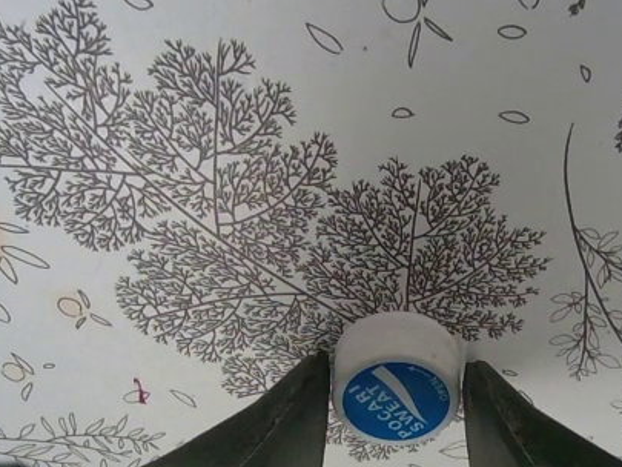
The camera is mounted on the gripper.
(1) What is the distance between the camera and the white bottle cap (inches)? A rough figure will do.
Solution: Around 5 in.
